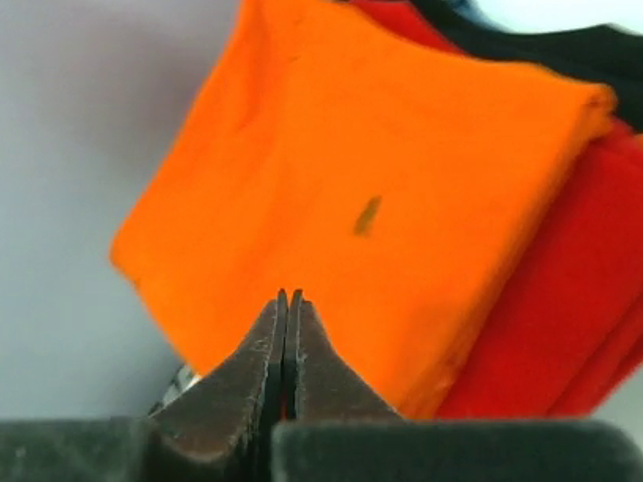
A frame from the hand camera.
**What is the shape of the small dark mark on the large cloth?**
A short, narrow streak

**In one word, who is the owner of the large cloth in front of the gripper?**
Unknown

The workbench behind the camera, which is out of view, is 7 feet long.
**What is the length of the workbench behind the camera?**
The workbench is 7 feet long.

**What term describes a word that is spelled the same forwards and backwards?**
A palindrome

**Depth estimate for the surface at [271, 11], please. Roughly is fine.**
363 millimetres

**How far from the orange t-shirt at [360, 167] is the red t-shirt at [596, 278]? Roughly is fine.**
115 millimetres

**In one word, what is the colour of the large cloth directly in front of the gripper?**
Orange

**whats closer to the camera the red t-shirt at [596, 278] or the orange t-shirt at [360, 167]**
the red t-shirt

